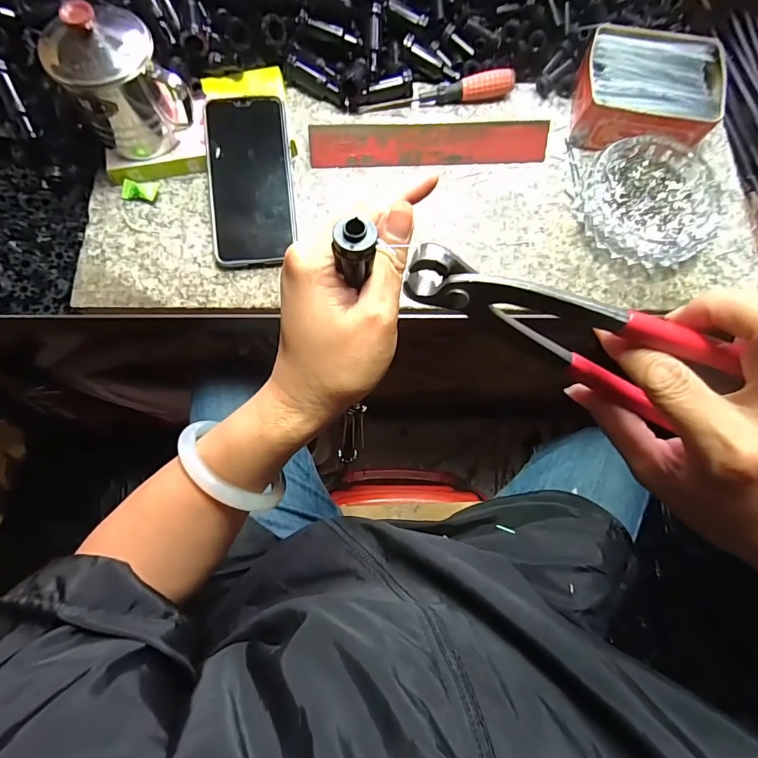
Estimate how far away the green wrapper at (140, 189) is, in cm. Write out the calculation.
Edges: (121, 189), (158, 193)
Real size ≈ 3.6 cm
Size in the image = √((158 − 121)² + (193 − 189)²) = 37 px
Focal length ≈ 420 px
Distance from the camera = focal length × real size / size in the image = 420 × 3.6 / 37 = 40.9 cm
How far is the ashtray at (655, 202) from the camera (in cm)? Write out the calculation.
Edges: (572, 202), (720, 202)
Real size ≈ 13.6 cm
Size in the image = 720 − 572 = 148 px
Distance from the camera = focal length × real size / size in the image = 420 × 13.6 / 148 = 38.6 cm
